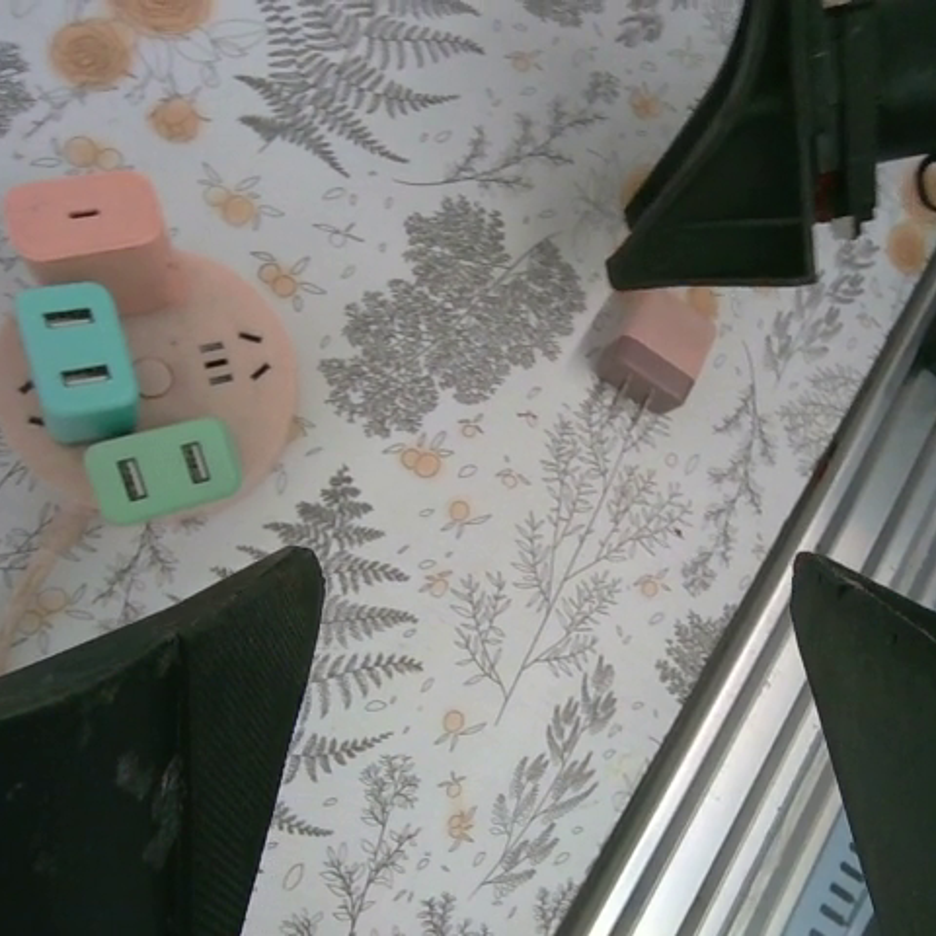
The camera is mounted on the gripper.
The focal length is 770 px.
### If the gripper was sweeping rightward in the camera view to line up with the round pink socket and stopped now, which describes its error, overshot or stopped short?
overshot

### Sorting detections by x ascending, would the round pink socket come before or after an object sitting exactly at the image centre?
before

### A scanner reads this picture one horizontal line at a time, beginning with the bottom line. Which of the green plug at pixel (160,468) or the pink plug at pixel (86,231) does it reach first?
the green plug

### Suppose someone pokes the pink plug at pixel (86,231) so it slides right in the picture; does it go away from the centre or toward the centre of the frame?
toward the centre

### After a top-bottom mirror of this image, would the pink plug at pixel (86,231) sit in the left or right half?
left

